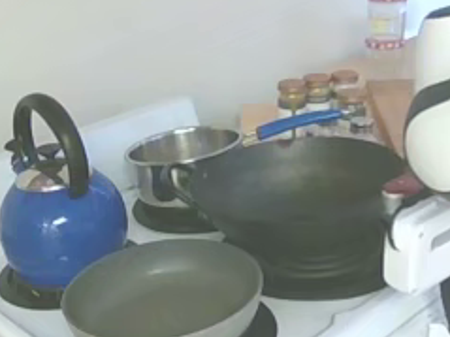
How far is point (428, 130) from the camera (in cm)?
55.4
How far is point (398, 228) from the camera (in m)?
0.67
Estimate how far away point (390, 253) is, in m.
0.69
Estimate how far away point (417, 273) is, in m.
0.68
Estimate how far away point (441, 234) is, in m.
0.69
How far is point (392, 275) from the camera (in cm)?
69.5
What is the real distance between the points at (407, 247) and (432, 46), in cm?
18.2
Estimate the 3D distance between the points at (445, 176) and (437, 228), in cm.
14.7
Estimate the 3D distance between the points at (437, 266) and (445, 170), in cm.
18.0
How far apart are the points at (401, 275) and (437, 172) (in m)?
0.16
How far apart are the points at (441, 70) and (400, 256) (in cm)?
17.3
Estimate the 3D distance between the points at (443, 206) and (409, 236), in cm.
4.9
